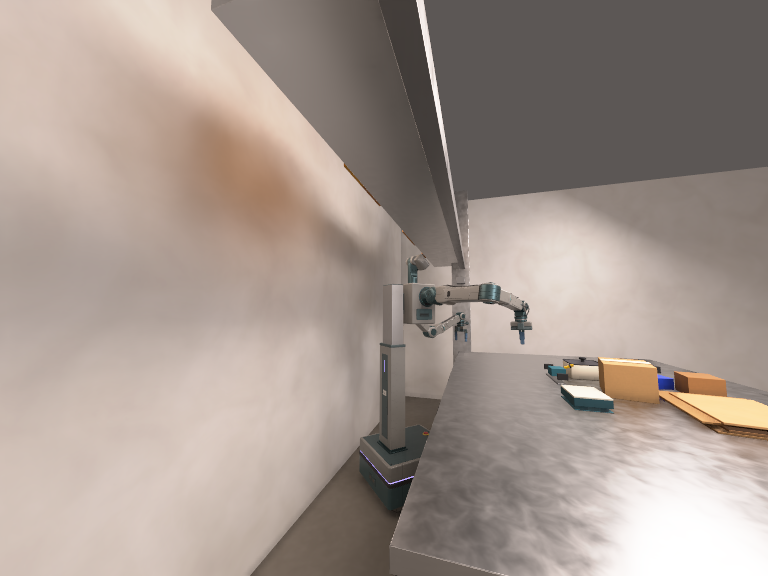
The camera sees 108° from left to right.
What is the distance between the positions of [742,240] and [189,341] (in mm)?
4755

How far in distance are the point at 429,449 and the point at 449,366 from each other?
2961 millimetres

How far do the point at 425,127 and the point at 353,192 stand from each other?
1.831 meters

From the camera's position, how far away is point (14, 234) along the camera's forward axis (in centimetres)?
60.3

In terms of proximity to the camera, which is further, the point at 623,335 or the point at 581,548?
the point at 623,335

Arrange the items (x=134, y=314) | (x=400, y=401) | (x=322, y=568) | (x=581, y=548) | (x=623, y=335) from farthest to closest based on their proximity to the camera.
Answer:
1. (x=623, y=335)
2. (x=400, y=401)
3. (x=322, y=568)
4. (x=134, y=314)
5. (x=581, y=548)

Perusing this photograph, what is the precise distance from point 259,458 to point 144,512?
47.9 cm

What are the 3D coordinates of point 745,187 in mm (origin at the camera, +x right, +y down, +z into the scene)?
(3709, -1031, 2860)

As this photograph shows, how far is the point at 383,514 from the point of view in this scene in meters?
1.564

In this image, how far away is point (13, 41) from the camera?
0.608 meters

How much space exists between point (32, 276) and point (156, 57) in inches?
29.84

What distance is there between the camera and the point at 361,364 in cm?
244.8

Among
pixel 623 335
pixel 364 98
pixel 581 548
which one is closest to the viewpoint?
pixel 581 548

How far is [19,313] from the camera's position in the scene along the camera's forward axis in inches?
23.91

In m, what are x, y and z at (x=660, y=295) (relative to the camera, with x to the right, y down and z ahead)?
(2.976, 0.081, 3.001)

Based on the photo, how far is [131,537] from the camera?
79.4cm

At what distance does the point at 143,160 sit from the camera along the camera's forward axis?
2.775ft

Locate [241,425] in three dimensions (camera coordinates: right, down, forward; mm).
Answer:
(-602, 580, 1177)

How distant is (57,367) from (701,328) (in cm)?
462.3

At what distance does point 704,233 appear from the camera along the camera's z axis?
2930mm

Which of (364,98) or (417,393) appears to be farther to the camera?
(417,393)

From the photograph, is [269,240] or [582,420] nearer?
[582,420]

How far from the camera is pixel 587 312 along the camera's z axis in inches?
125.60
